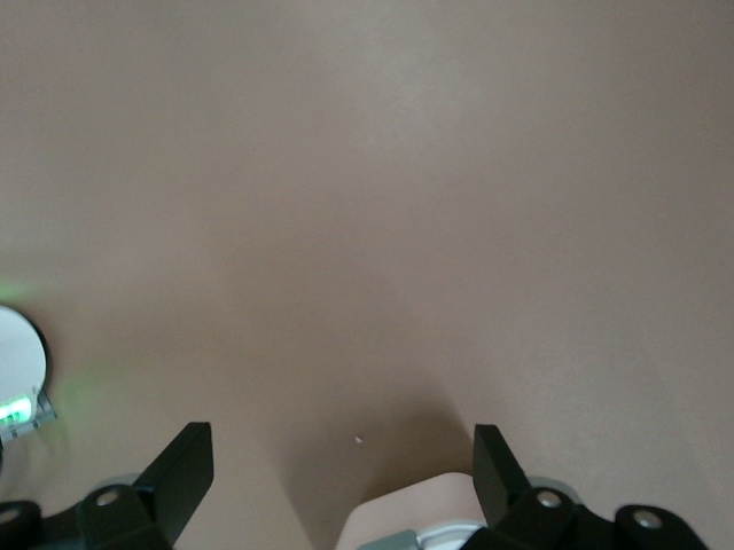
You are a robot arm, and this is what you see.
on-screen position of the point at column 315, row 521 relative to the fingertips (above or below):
below
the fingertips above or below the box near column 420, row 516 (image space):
above
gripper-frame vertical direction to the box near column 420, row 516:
down
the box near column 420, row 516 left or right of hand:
right
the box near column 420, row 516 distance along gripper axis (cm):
27.7
